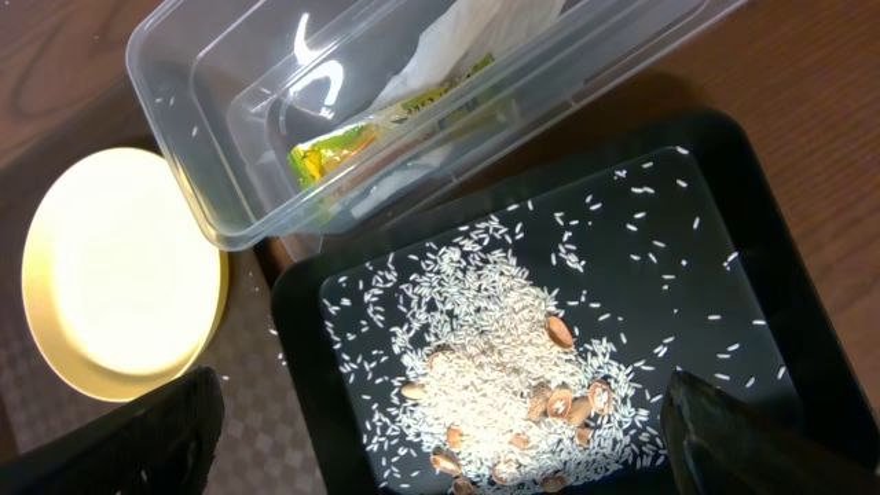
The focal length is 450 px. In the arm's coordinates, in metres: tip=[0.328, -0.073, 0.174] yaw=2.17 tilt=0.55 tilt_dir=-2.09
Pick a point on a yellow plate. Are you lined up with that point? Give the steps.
Yellow plate: at (124, 267)
Spot straight below the gripper: (513, 321)
Gap right in the picture ≈ -0.300 m
Gap up in the picture ≈ 0.031 m
Picture right, in the arm's axes = (cos(yaw), sin(yaw)) = (cos(2.17), sin(2.17)) = (-0.564, 0.826)
Picture up, in the arm's axes = (-sin(yaw), cos(yaw)) = (-0.826, -0.564)
Move = gap right * picture right + gap up * picture up = -0.300 * (-0.564, 0.826) + 0.031 * (-0.826, -0.564) = (0.144, -0.265) m
New position = tip + move = (0.328, -0.073) + (0.144, -0.265) = (0.472, -0.338) m
Distance to move = sqrt(0.144^2 + (-0.265)^2) = 0.302 m
Lined up (within 0.02 m)? 0.302 >= 0.02, so no
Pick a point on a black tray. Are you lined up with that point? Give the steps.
Black tray: at (835, 420)
Spot straight below the gripper: (513, 321)
Gap right in the picture ≈ 0.154 m
Gap up in the picture ≈ -0.041 m
Picture right, in the arm's axes = (cos(yaw), sin(yaw)) = (cos(2.17), sin(2.17)) = (-0.564, 0.826)
Picture up, in the arm's axes = (-sin(yaw), cos(yaw)) = (-0.826, -0.564)
Move = gap right * picture right + gap up * picture up = 0.154 * (-0.564, 0.826) + (-0.041) * (-0.826, -0.564) = (-0.053, 0.150) m
New position = tip + move = (0.328, -0.073) + (-0.053, 0.150) = (0.275, 0.077) m
Distance to move = sqrt((-0.053)^2 + 0.150^2) = 0.159 m
Lined up (within 0.02 m)? 0.159 >= 0.02, so no
